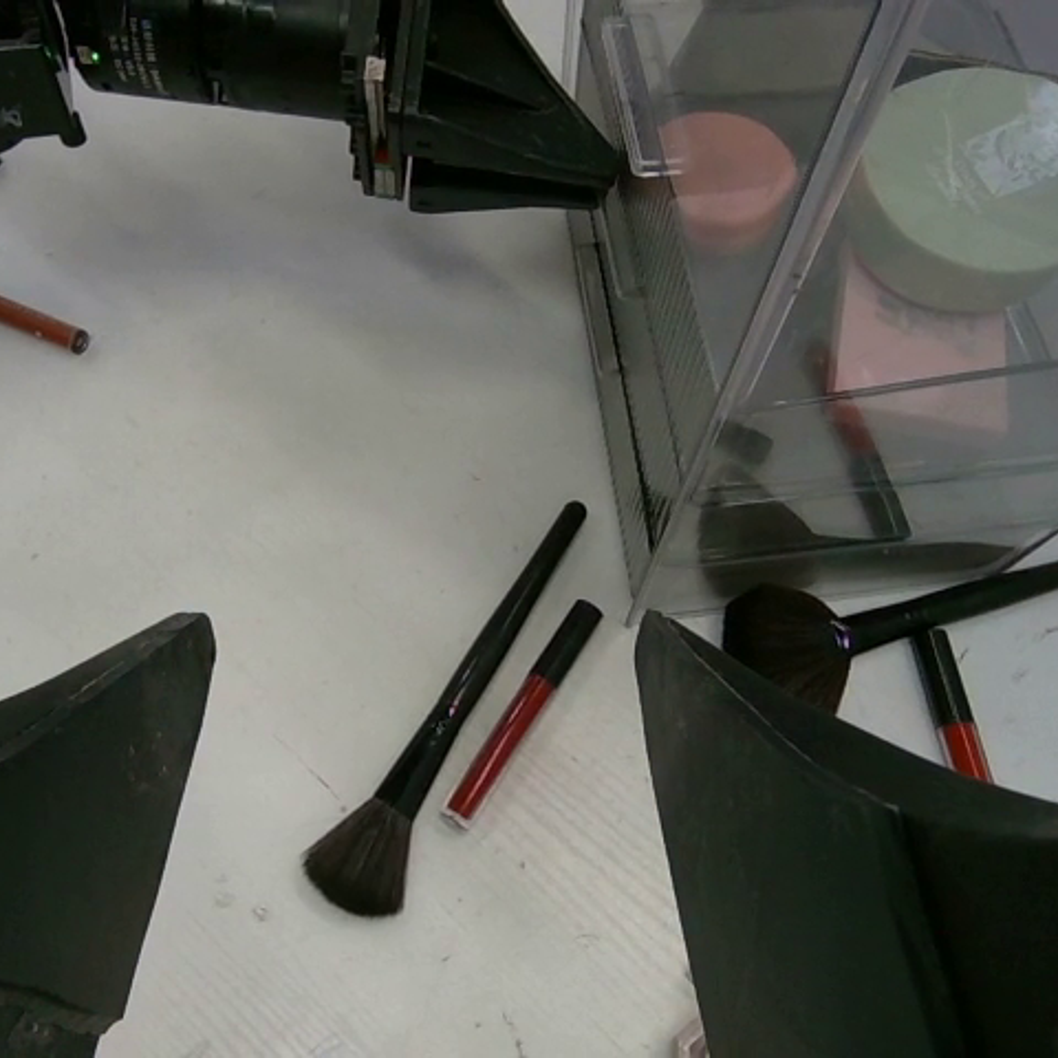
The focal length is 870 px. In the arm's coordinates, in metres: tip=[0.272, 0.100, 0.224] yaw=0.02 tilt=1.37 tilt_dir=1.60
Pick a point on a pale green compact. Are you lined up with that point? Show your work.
Pale green compact: pixel (990, 177)
Spot straight below the gripper: (457, 832)
Offset right in the image ~ 0.165 m
Offset up in the image ~ 0.166 m
Image right, in the arm's axes = (cos(yaw), sin(yaw)) = (cos(0.02), sin(0.02)) = (1.000, 0.020)
Image up, in the arm's axes = (-sin(yaw), cos(yaw)) = (-0.020, 1.000)
Move = offset right * image right + offset up * image up = 0.165 * (1.000, 0.020) + 0.166 * (-0.020, 1.000) = (0.162, 0.169) m
Goal = tip + move = (0.272, 0.100) + (0.162, 0.169) = (0.434, 0.269) m
Distance to move = sqrt(0.162**2 + 0.169**2) = 0.234 m
Lined up (within 0.02 m)? 0.234 >= 0.02, so no
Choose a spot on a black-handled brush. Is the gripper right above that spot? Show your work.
Black-handled brush: pixel (783, 633)
Spot straight below the gripper: (457, 832)
Offset right in the image ~ 0.131 m
Offset up in the image ~ 0.074 m
Image right, in the arm's axes = (cos(yaw), sin(yaw)) = (cos(0.02), sin(0.02)) = (1.000, 0.020)
Image up, in the arm's axes = (-sin(yaw), cos(yaw)) = (-0.020, 1.000)
Move = offset right * image right + offset up * image up = 0.131 * (1.000, 0.020) + 0.074 * (-0.020, 1.000) = (0.130, 0.077) m
Goal = tip + move = (0.272, 0.100) + (0.130, 0.077) = (0.402, 0.177) m
Distance to move = sqrt(0.130**2 + 0.077**2) = 0.151 m
Lined up (within 0.02 m)? 0.151 >= 0.02, so no
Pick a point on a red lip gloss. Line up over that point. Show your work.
Red lip gloss: pixel (569, 640)
Spot straight below the gripper: (457, 832)
Offset right in the image ~ 0.045 m
Offset up in the image ~ 0.074 m
Image right, in the arm's axes = (cos(yaw), sin(yaw)) = (cos(0.02), sin(0.02)) = (1.000, 0.020)
Image up, in the arm's axes = (-sin(yaw), cos(yaw)) = (-0.020, 1.000)
Move = offset right * image right + offset up * image up = 0.045 * (1.000, 0.020) + 0.074 * (-0.020, 1.000) = (0.044, 0.075) m
Goal = tip + move = (0.272, 0.100) + (0.044, 0.075) = (0.316, 0.175) m
Distance to move = sqrt(0.044**2 + 0.075**2) = 0.087 m
Already lined up (within 0.02 m)? 0.087 >= 0.02, so no
